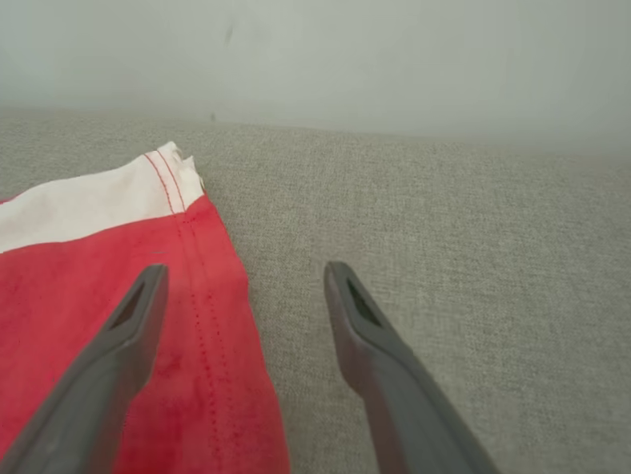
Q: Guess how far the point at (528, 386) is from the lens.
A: 0.129 m
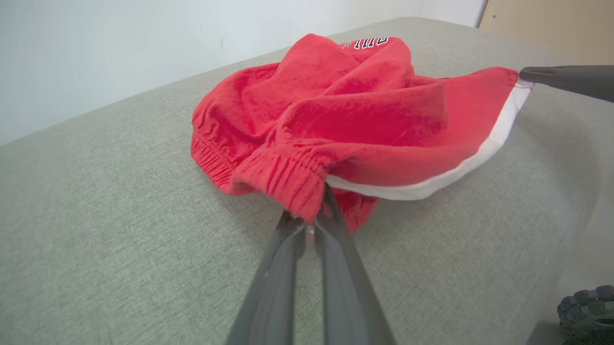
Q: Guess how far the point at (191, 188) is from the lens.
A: 0.183 m
